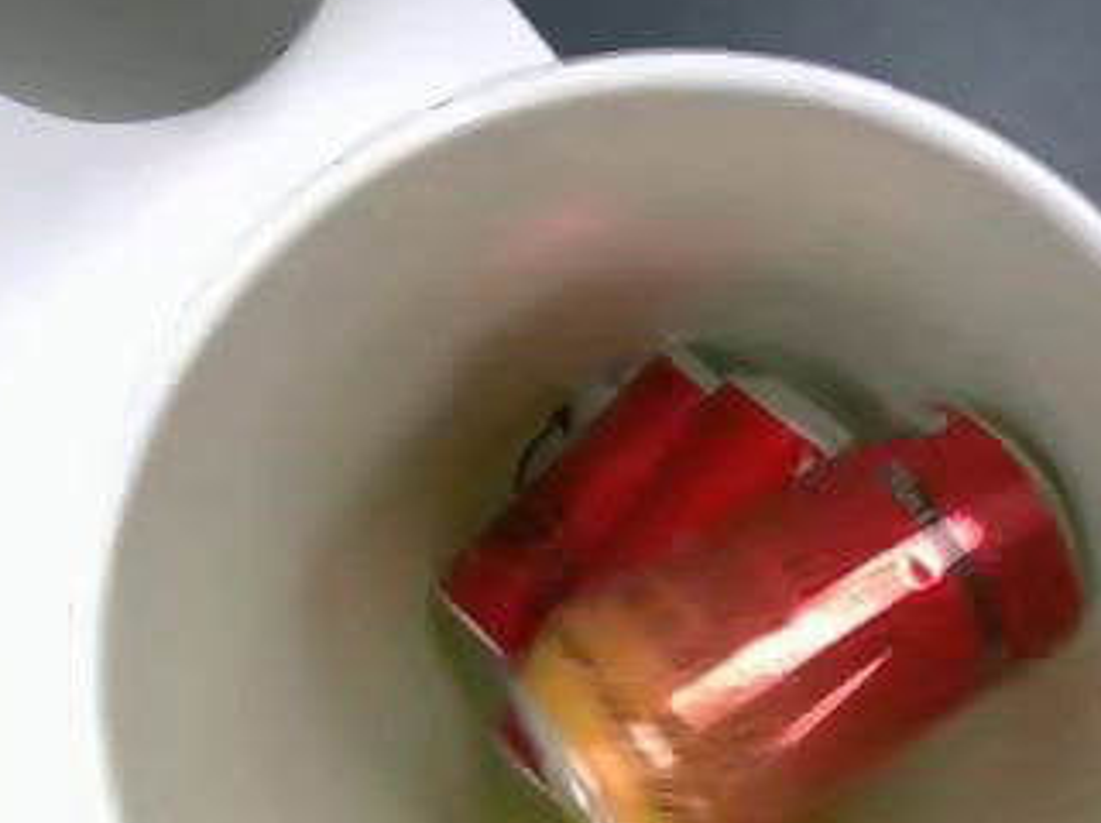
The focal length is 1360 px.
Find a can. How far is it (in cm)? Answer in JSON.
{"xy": [553, 529], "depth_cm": 40.0}
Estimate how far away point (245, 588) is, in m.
0.276
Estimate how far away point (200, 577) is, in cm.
25.6
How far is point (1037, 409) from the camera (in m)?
0.291
